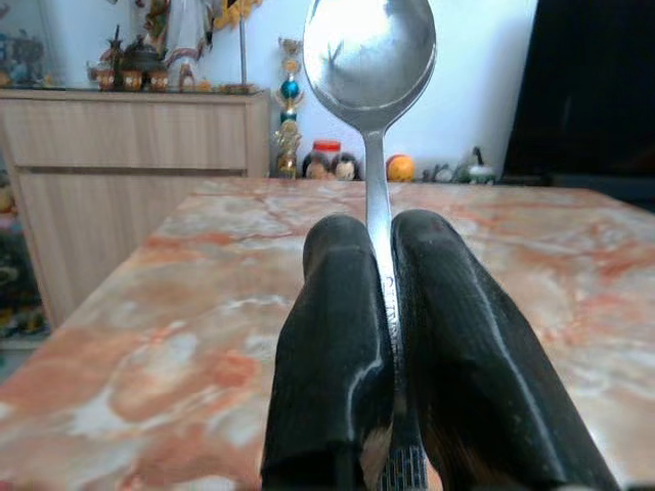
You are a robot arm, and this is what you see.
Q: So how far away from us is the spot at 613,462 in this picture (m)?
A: 0.223
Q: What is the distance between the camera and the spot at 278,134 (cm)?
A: 127.1
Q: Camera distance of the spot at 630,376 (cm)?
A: 29.0
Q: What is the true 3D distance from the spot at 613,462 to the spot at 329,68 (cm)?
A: 25.1
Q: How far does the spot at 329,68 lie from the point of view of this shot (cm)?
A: 12.2
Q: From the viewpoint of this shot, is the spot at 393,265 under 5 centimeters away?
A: no
